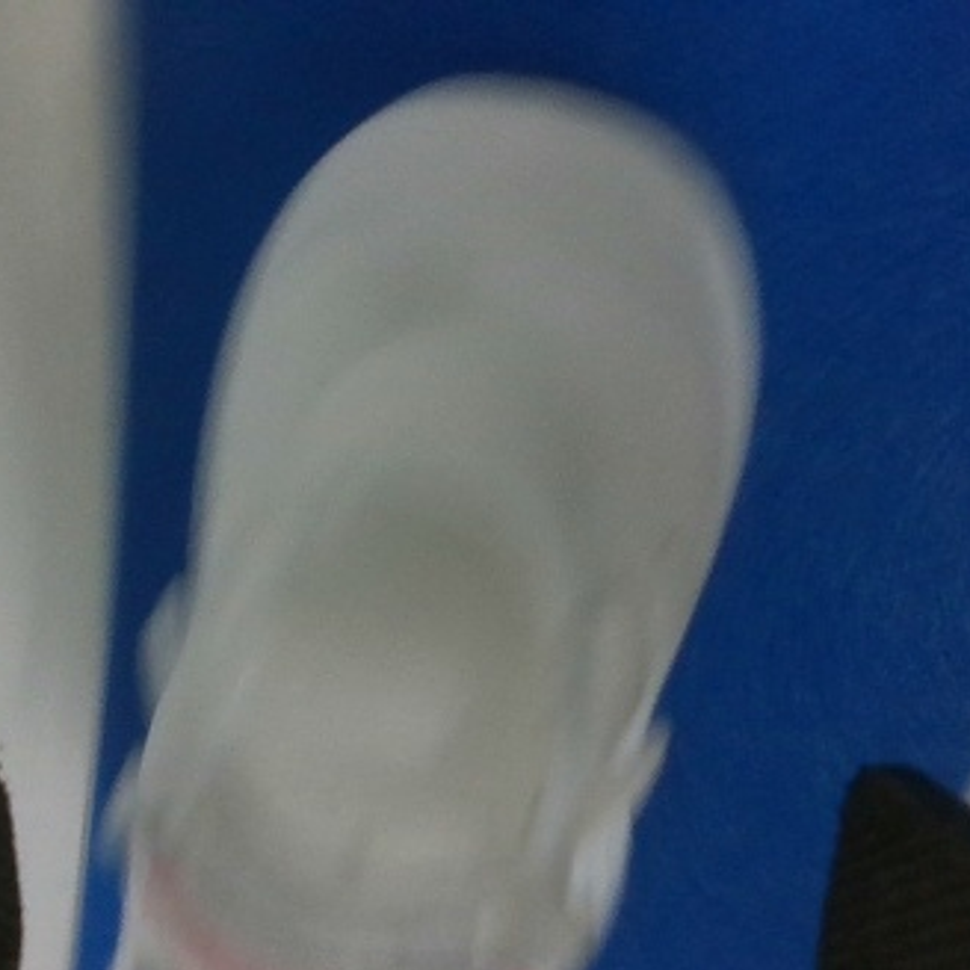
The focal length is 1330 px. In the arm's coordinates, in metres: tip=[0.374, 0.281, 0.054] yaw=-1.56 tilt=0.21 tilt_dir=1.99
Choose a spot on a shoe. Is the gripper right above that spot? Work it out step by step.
Shoe: pixel (427, 563)
Where the gripper would land: (459, 661)
Offset right in the picture ~ -0.004 m
Offset up in the picture ~ 0.013 m
Picture right, in the arm's axes = (cos(yaw), sin(yaw)) = (cos(-1.56), sin(-1.56)) = (0.011, -1.000)
Picture up, in the arm's axes = (-sin(yaw), cos(yaw)) = (1.000, 0.011)
Move = offset right * picture right + offset up * picture up = -0.004 * (0.011, -1.000) + 0.013 * (1.000, 0.011) = (0.013, 0.004) m
New position = tip + move = (0.374, 0.281) + (0.013, 0.004) = (0.387, 0.285) m
Distance to move = sqrt(0.013**2 + 0.004**2) = 0.014 m
Lined up (within 0.02 m)? 0.014 < 0.02, so yes
